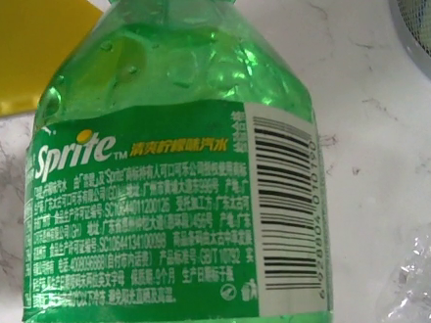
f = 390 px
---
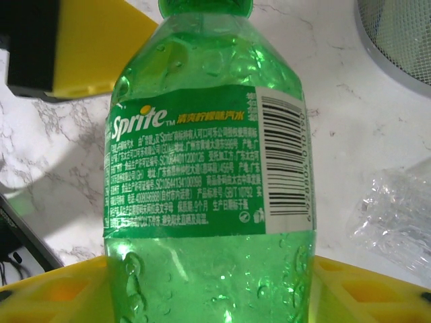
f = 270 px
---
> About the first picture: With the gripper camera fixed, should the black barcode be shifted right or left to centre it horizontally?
left
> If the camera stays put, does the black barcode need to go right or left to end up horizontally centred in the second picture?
left
